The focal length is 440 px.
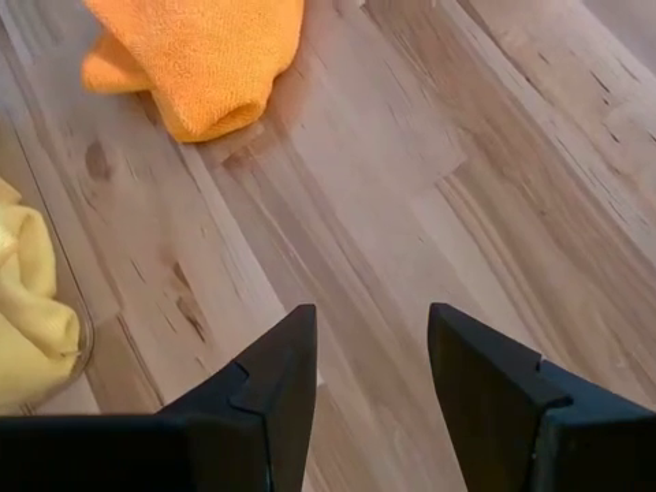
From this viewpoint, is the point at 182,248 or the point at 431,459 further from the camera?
the point at 182,248

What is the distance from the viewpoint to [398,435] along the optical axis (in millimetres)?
222

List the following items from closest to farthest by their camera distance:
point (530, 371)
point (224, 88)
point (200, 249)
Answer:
point (530, 371) → point (224, 88) → point (200, 249)

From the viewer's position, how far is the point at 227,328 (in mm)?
257

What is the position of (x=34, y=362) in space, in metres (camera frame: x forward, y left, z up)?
(0.246, 0.163, -0.065)

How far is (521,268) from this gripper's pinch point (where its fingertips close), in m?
0.140

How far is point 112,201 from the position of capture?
29.4 centimetres

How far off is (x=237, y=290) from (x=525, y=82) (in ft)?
0.642

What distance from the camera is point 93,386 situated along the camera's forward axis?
0.274 m

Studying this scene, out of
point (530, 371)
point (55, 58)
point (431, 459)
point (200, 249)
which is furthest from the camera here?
point (55, 58)

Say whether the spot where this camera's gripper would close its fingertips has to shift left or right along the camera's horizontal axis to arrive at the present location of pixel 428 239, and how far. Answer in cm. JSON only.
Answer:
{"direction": "right", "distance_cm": 4.1}

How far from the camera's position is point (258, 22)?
24.9 centimetres

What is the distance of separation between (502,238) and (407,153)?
6.8 cm

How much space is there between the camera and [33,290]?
262 mm

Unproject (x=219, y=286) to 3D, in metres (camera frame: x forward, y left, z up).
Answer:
(0.263, 0.064, -0.024)

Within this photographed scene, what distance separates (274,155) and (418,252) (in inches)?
4.11

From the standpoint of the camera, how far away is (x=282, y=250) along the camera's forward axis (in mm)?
256

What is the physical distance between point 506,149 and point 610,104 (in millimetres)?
54

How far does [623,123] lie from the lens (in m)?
0.218

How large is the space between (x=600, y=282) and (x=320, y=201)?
0.148 metres

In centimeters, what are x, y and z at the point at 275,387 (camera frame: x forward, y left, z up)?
(6.5, 0.8, -2.1)

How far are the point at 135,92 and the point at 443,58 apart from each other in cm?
20.4

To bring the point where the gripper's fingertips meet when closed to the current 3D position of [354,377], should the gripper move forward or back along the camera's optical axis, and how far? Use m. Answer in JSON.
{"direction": "forward", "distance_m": 0.124}

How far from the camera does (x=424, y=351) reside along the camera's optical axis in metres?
0.225

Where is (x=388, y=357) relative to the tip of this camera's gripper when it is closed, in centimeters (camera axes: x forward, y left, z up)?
(12.1, -2.0, -3.8)

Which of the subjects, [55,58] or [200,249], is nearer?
[200,249]
